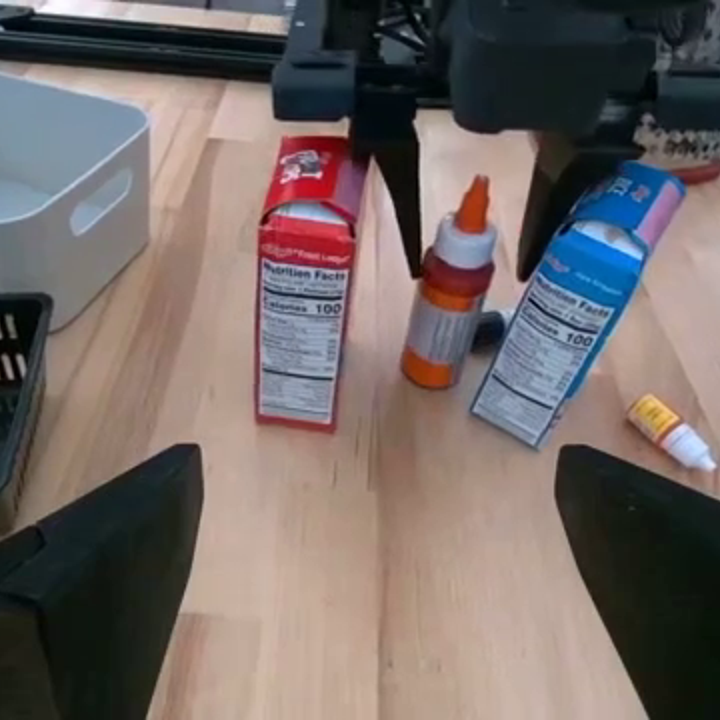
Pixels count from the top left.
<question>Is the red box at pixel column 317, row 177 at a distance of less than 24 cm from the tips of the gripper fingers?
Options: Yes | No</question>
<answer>Yes</answer>
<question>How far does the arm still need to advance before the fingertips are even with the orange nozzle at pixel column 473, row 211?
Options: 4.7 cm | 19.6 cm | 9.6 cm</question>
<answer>19.6 cm</answer>
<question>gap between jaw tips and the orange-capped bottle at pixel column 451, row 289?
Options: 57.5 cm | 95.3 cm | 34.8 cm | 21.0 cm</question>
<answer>21.0 cm</answer>
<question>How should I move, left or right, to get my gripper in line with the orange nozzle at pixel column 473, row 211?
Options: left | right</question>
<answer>right</answer>
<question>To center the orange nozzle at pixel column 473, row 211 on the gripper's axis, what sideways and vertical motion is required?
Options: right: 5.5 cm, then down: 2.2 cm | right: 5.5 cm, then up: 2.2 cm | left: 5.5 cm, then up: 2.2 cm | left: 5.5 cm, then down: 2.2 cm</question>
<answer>right: 5.5 cm, then up: 2.2 cm</answer>
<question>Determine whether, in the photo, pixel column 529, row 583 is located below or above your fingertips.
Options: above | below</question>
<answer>below</answer>
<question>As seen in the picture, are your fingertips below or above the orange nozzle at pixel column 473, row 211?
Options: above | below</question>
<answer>below</answer>
